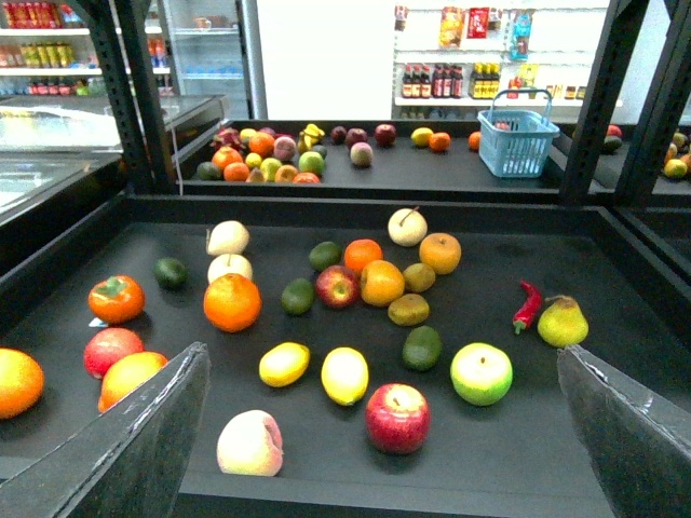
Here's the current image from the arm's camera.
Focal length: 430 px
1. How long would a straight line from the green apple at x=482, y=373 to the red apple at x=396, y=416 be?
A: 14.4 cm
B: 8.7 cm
A
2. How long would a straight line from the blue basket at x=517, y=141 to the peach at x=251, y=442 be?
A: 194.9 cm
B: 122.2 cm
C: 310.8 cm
B
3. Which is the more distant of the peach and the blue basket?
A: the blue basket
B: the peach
A
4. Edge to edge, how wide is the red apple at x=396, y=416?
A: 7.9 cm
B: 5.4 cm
A
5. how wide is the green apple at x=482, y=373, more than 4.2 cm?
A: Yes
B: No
A
